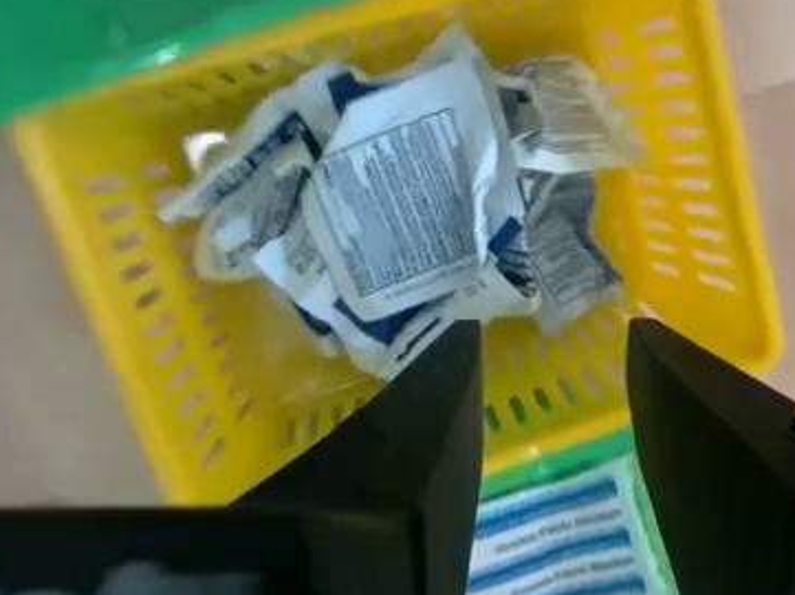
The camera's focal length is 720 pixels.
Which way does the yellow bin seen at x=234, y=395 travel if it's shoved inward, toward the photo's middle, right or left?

Right.

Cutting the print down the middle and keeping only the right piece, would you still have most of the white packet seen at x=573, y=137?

Yes.

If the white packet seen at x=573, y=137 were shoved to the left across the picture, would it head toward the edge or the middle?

The middle.

